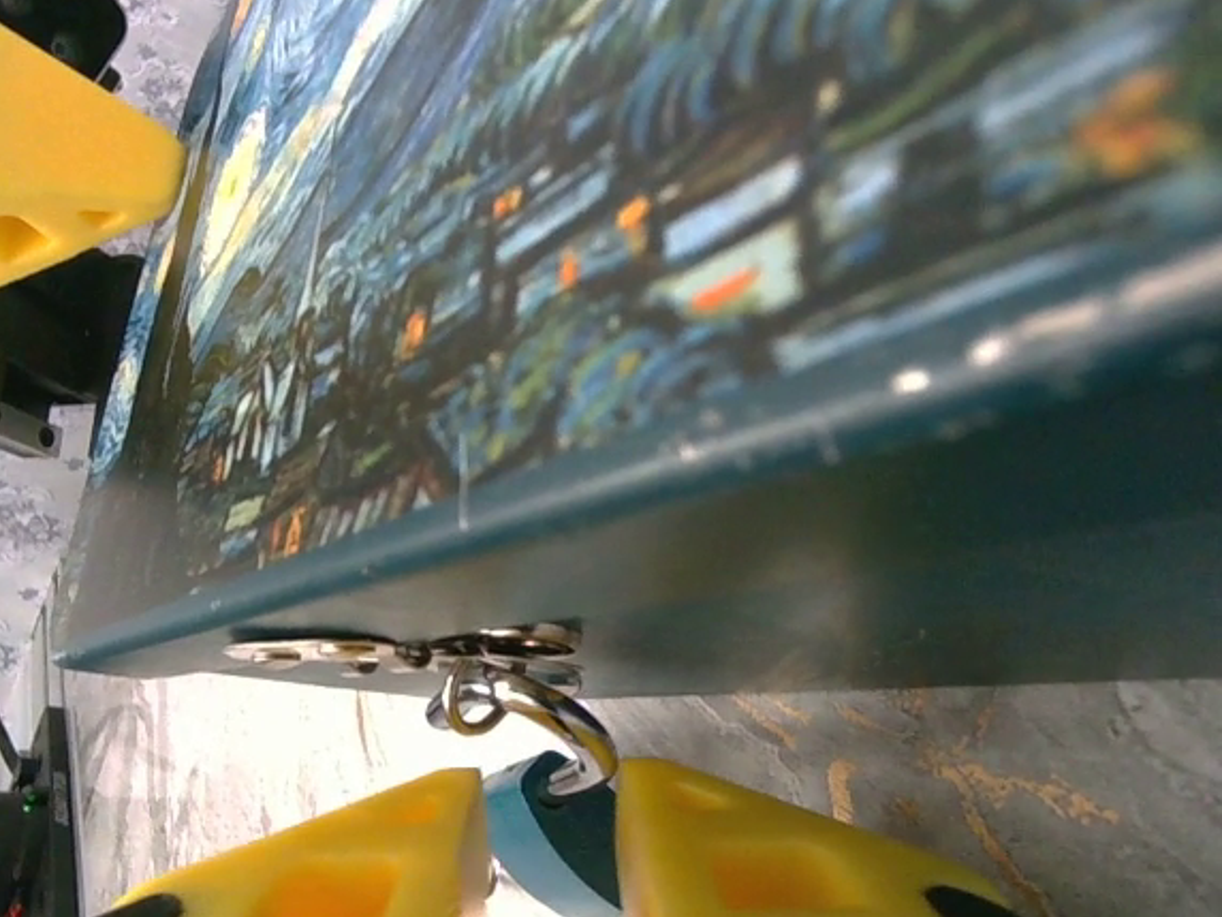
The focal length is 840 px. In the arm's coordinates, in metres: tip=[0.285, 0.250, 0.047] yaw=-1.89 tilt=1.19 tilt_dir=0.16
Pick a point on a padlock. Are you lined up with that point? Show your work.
Padlock: at (550, 866)
Spot straight below the gripper: (598, 807)
Offset right in the picture ≈ -0.012 m
Offset up in the picture ≈ -0.005 m
Picture right, in the arm's axes = (cos(yaw), sin(yaw)) = (cos(-1.89), sin(-1.89)) = (-0.314, -0.949)
Picture up, in the arm's axes = (-sin(yaw), cos(yaw)) = (0.949, -0.314)
Move = offset right × picture right + offset up × picture up = -0.012 × (-0.314, -0.949) + (-0.005) × (0.949, -0.314) = (-0.001, 0.013) m
Target = tip + move = (0.285, 0.250) + (-0.001, 0.013) = (0.284, 0.263) m
Length of the move = √((-0.001)² + 0.013²) = 0.013 m
Lined up (within 0.02 m)? 0.013 < 0.02, so yes
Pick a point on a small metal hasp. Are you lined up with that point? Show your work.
Small metal hasp: at (389, 655)
Spot straight below the gripper: (598, 807)
Offset right in the picture ≈ 0.001 m
Offset up in the picture ≈ 0.013 m
Picture right, in the arm's axes = (cos(yaw), sin(yaw)) = (cos(-1.89), sin(-1.89)) = (-0.314, -0.949)
Picture up, in the arm's axes = (-sin(yaw), cos(yaw)) = (0.949, -0.314)
Move = offset right × picture right + offset up × picture up = 0.001 × (-0.314, -0.949) + 0.013 × (0.949, -0.314) = (0.012, -0.005) m
Target = tip + move = (0.285, 0.250) + (0.012, -0.005) = (0.297, 0.245) m
Length of the move = √(0.012² + (-0.005)²) = 0.013 m
Lined up (within 0.02 m)? 0.013 < 0.02, so yes
